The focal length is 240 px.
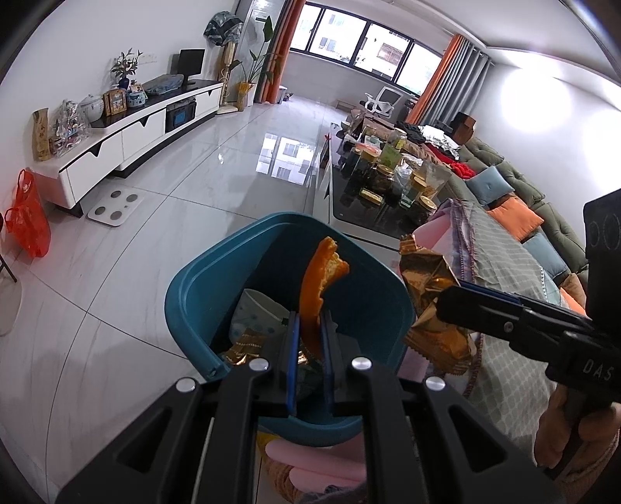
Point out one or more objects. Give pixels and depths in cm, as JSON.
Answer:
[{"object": "tiled floor", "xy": [128, 248], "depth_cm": 84.3}, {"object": "orange peel", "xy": [316, 287], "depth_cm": 12.4}, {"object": "paper cup", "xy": [252, 314], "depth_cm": 28.8}]

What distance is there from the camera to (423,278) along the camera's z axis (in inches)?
4.52

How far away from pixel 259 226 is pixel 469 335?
0.212 metres

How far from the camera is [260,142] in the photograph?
1.899 m

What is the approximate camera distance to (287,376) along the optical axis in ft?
0.243

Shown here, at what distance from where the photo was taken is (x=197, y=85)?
156.8 cm

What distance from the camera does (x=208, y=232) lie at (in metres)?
1.071

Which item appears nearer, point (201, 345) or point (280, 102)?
point (201, 345)

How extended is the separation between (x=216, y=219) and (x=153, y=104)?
0.973m

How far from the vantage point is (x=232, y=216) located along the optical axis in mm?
1188

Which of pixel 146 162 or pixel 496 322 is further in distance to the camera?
pixel 146 162

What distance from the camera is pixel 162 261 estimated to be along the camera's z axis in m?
0.876

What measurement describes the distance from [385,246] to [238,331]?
0.640 meters

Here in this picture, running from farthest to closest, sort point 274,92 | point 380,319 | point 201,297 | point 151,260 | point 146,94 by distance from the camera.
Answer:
point 274,92 → point 146,94 → point 151,260 → point 380,319 → point 201,297

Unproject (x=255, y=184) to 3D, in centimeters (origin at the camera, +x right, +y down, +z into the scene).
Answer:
(-35.2, -47.2, 144.8)

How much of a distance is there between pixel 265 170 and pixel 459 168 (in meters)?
1.900

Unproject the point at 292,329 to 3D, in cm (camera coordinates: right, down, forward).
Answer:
(-0.8, 3.1, 10.2)

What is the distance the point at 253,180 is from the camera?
4.843 ft
